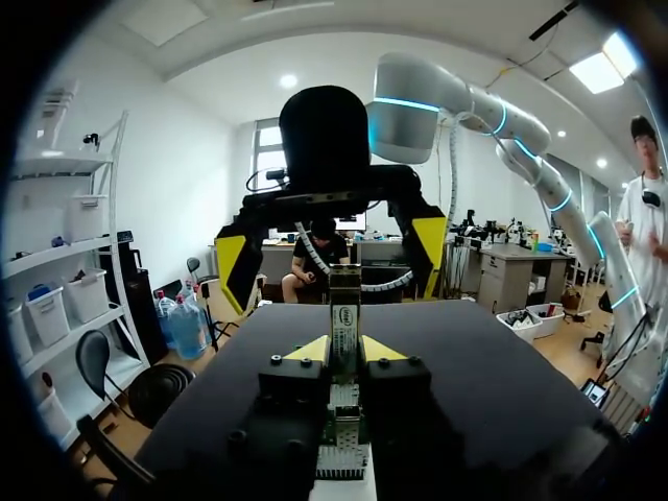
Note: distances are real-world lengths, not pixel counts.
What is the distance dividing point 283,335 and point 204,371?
0.21 m

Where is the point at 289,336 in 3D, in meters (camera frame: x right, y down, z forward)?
(-0.125, 0.187, 0.469)

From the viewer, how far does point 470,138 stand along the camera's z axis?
2.54 meters

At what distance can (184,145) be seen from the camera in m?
1.79

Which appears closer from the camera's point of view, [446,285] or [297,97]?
[297,97]

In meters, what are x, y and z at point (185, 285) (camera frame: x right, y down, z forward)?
(-1.612, 0.307, 1.791)

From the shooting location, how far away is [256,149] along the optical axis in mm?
3000

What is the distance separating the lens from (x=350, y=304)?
97mm

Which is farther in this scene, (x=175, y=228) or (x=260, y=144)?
(x=260, y=144)

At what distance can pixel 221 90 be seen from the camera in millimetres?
1724

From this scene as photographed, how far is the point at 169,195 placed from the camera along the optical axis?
172.5 centimetres

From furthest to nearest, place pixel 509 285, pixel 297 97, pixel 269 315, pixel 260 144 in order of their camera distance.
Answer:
pixel 260 144
pixel 509 285
pixel 269 315
pixel 297 97

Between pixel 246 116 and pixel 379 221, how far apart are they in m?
2.55

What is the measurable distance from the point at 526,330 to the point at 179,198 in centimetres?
360.2

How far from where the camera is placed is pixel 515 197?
7.982 ft

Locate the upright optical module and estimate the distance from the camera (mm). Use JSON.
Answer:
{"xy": [343, 308], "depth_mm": 98}

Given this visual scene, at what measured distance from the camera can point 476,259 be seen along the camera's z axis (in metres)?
2.02

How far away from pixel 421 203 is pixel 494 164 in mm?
3511
